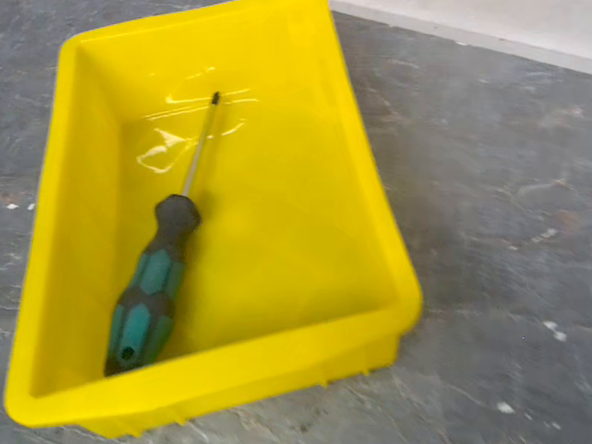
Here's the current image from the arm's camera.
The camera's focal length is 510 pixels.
Could you work out the distance between pixel (435, 436) and pixel (205, 183) (millimetres)?
Answer: About 209 mm.
Give the 3D distance separating pixel (319, 372) and pixel (103, 114). Report lengths in millimetres.
Answer: About 219 mm.
Is pixel (103, 114) located more distant from the camera compared to pixel (581, 425)?
Answer: Yep.
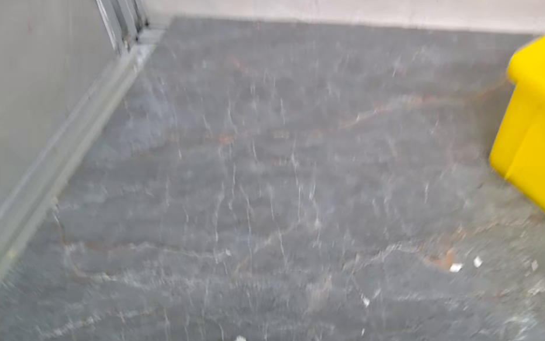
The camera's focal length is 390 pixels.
Could you work out the distance between pixel (307, 137) and pixel (255, 190) (millimetres)?
Answer: About 63 mm.
Give the 3D distance separating pixel (489, 40) and pixel (501, 302). Report lengths in millimetres.
Answer: About 276 mm.
Is pixel (255, 190) located more distant from the camera compared to pixel (78, 87)?
Answer: Nope.
